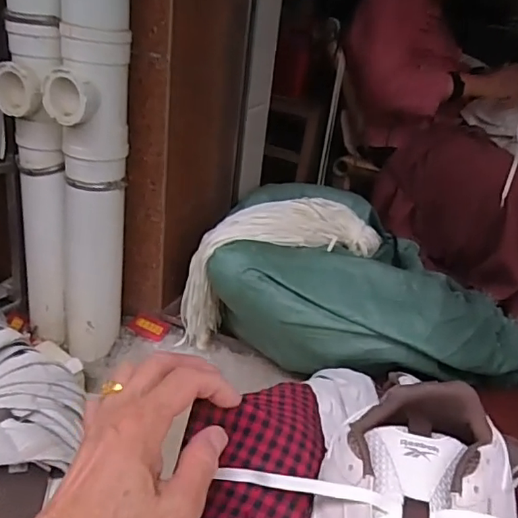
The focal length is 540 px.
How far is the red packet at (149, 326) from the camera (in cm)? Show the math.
Opposite edges: (131, 320), (165, 335)
Actual span: about 8.2 cm
Span in pixels = sqrt((165 - 131)^2 + (335 - 320)^2) = 37 px
Depth = focal length * actual span / span in pixels = 540 * 8.2 / 37 = 119.7 cm
